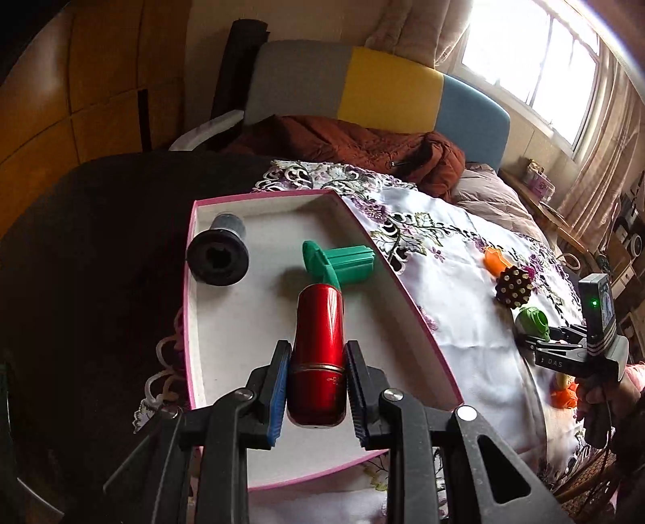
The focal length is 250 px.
Planning a pinch grasp: is the red cylinder narrower than the 0.4 inches finger gap?
no
Compare the depth of the red cylinder and the brown jacket. Which is farther?
the brown jacket
how far between the red cylinder at (317, 394) and the brown jacket at (428, 161)
Use inches. A rough figure will do. Say it as you would aloud.
twenty-nine inches
